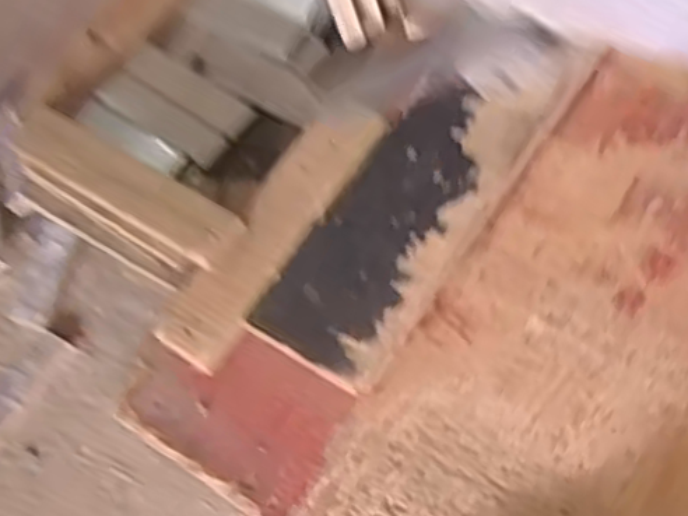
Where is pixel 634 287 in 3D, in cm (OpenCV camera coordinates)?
(16.9, 1.7, 53.3)

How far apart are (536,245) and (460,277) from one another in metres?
0.051

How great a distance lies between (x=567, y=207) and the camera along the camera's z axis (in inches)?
22.21

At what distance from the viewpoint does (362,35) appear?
0.645m

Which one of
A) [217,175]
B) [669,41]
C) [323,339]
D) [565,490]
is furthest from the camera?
[217,175]

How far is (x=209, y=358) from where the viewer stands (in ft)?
1.832

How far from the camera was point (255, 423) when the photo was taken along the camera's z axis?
0.551m

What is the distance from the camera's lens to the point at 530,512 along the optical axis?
49.5 cm

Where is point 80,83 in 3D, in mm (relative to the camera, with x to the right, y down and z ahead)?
(-187, -124, 685)

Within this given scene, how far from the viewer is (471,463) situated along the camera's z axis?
20.22 inches

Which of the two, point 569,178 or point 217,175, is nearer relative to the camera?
point 569,178

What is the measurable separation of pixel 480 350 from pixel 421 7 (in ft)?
0.647

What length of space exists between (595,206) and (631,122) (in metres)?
0.058

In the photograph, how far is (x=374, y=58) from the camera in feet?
2.184

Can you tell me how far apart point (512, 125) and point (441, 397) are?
17.6 centimetres

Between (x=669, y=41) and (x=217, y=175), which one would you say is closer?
(x=669, y=41)

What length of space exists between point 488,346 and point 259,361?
0.137 metres

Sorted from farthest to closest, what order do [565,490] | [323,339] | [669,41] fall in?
1. [323,339]
2. [565,490]
3. [669,41]

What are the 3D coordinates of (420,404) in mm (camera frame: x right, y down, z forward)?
(45, 85, 532)

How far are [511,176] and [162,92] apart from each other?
267mm

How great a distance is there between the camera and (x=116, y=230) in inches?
24.82

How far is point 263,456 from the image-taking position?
0.542 meters
